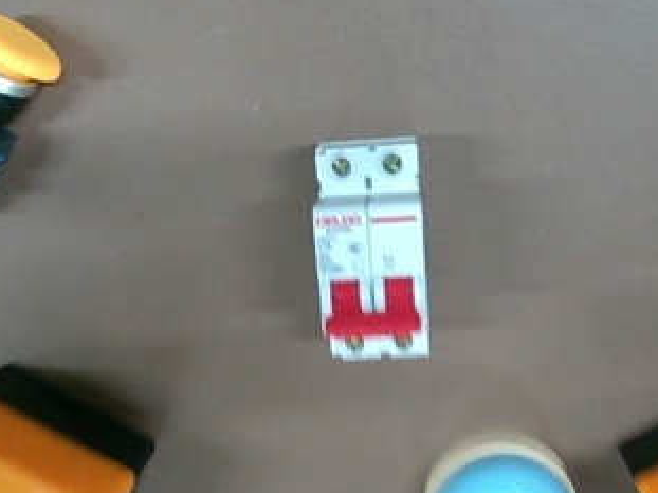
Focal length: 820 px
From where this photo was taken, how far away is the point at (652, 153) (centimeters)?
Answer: approx. 31.1 centimetres
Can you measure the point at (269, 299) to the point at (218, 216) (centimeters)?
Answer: approx. 4.0 centimetres
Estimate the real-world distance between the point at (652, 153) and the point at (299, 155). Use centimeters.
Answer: approx. 13.7 centimetres
